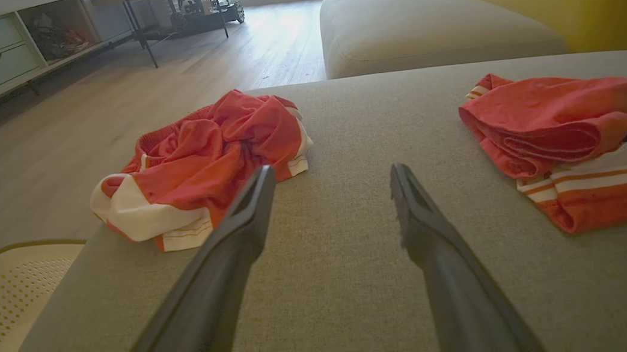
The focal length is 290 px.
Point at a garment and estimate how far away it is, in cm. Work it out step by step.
Location: (163, 200)
Endpoints: (114, 230), (293, 104)
Size in the image = sqrt((293 - 114)^2 + (230 - 104)^2) = 219 px
True size: about 19.3 cm
Distance = focal length * true size / size in the image = 290 * 19.3 / 219 = 25.6 cm
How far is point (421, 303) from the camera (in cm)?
18.5
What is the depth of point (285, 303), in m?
0.193
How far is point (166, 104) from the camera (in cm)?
143.4
